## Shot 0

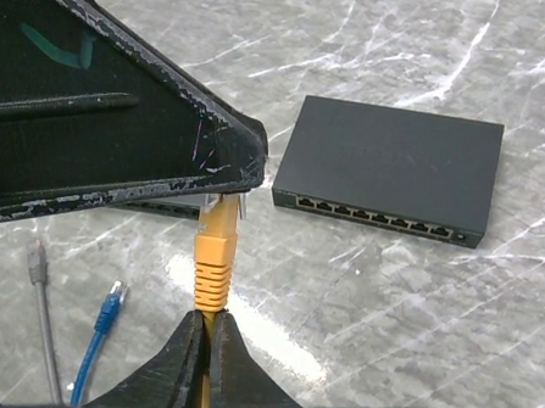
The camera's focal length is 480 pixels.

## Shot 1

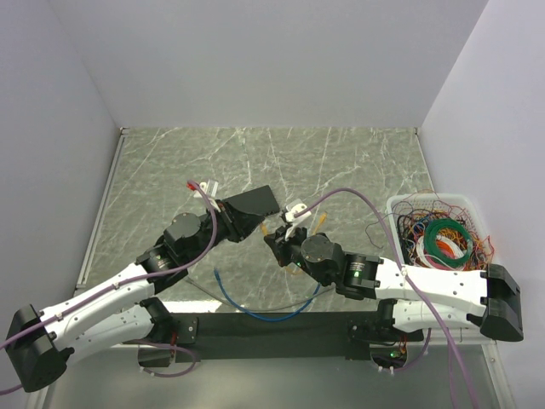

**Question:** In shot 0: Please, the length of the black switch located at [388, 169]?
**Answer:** 15.7 centimeters.

